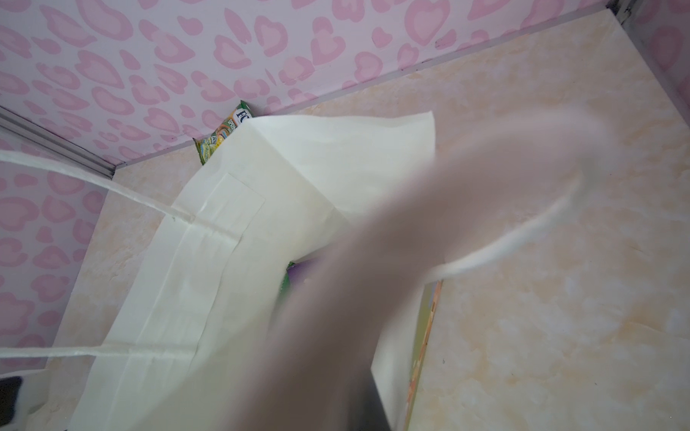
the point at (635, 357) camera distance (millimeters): 246
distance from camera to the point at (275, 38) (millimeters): 452
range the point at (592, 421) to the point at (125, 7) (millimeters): 788
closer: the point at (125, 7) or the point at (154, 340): point at (154, 340)
